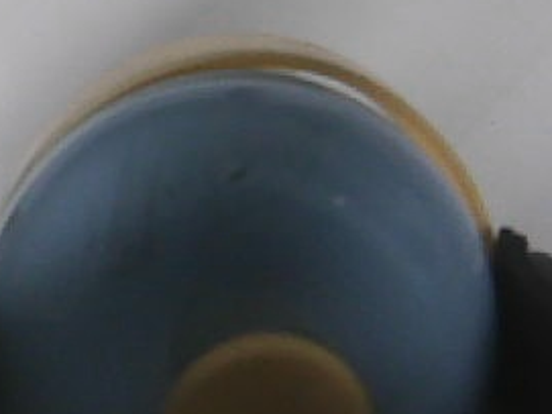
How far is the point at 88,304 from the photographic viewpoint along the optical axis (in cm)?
9.3

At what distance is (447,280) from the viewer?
0.099 meters

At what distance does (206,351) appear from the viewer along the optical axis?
0.297 ft

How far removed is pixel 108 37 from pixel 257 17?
0.035 metres

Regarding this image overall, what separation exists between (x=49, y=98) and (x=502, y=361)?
0.146 m

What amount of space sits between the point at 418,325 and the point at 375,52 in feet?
0.487

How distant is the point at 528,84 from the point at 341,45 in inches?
1.84

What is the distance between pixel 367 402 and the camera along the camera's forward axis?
0.093m

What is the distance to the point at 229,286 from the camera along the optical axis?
0.299 ft

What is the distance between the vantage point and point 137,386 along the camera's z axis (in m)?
0.093

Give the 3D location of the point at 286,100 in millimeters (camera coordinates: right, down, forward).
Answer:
(1, -10, 98)

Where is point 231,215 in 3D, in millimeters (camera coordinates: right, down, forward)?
(-4, 1, 92)

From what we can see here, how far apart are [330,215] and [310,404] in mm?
17

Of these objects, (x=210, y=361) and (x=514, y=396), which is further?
(x=514, y=396)

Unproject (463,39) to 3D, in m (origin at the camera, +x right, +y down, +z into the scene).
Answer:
(0.045, -0.040, 0.240)

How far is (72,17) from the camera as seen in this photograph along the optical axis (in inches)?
8.92

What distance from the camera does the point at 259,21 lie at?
0.232 m

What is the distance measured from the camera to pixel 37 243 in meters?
0.097

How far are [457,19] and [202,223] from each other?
0.163 meters
